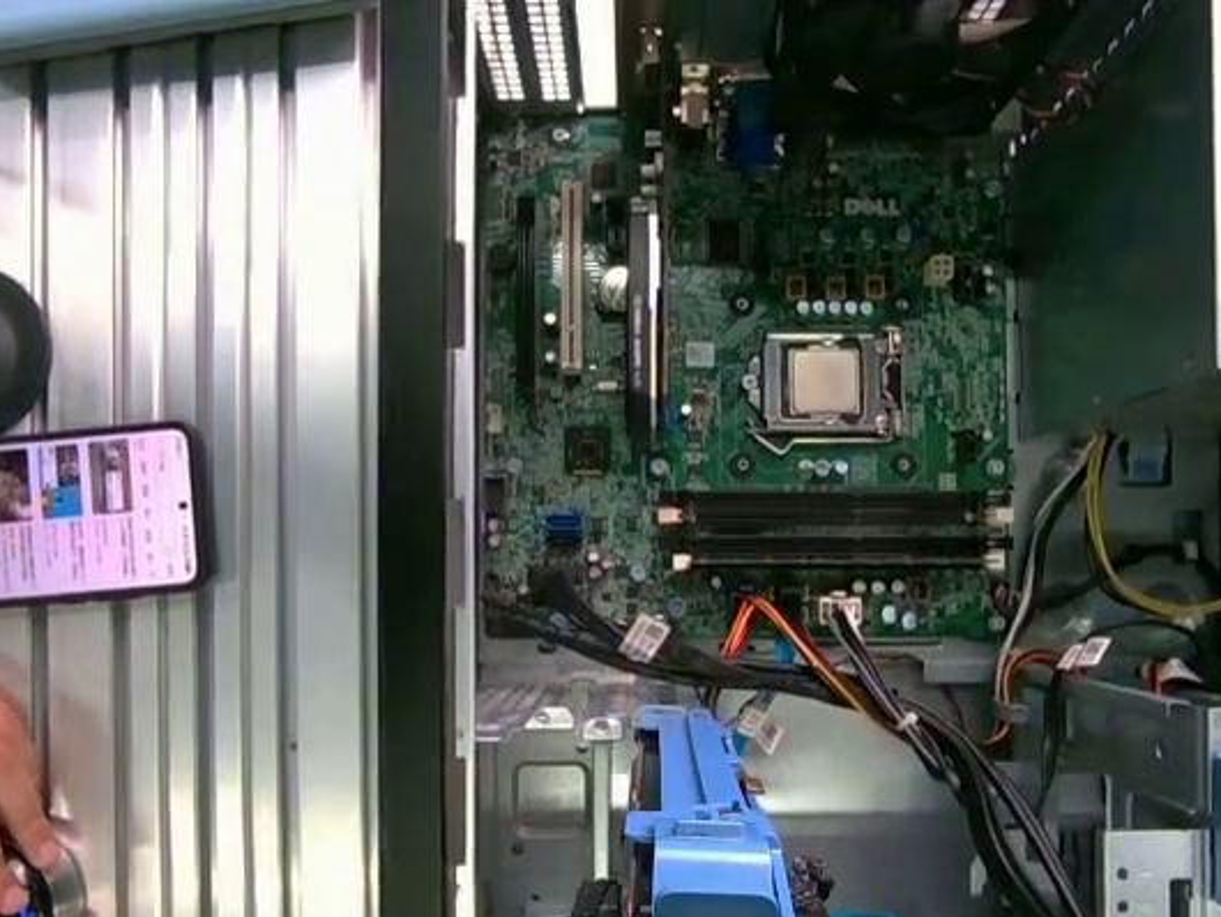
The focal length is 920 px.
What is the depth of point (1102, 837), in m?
0.277
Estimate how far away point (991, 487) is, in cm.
42.2
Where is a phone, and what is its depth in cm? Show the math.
Pixel: (74, 517)
Edge pixels: (45, 436), (61, 599)
Apparent span = √((61 − 45)² + (599 − 436)²) = 164 px
True span ≈ 7.6 cm
Distance from the camera = focal length × true span / apparent span = 920 × 7.6 / 164 = 42.6 cm
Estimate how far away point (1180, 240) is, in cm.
30.2
